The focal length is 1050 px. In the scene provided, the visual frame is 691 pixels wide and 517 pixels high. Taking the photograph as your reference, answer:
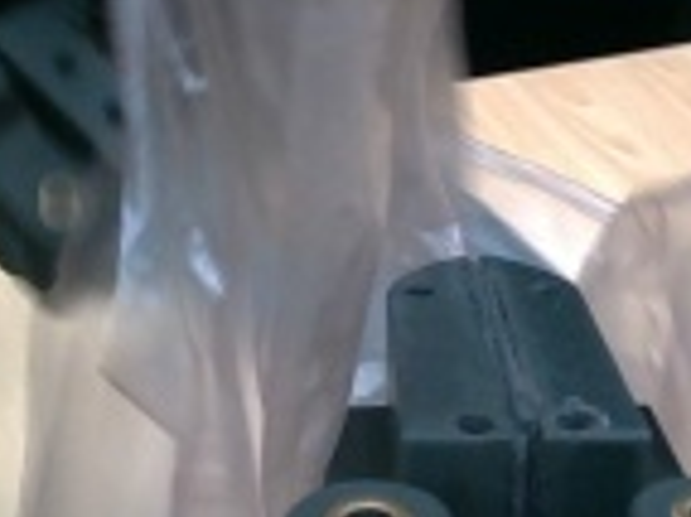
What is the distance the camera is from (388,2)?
0.153 meters

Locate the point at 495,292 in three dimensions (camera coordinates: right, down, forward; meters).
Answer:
(0.017, 0.004, 0.118)

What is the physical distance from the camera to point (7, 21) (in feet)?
0.507

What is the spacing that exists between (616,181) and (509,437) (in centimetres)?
43.8

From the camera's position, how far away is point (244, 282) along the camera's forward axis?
158 millimetres

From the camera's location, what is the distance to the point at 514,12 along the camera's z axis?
1344mm

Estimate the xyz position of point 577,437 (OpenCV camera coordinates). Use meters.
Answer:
(0.018, 0.014, 0.080)

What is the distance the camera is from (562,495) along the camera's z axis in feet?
0.265

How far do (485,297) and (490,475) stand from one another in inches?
1.51

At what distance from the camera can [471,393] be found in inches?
3.45

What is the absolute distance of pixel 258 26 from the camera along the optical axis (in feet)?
0.510

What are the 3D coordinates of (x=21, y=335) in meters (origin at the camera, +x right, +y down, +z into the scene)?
(-0.130, 0.031, 0.427)

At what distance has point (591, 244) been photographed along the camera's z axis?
46.1 centimetres

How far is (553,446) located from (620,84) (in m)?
0.517

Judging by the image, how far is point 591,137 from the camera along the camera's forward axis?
528mm

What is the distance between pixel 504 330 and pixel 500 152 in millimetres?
419
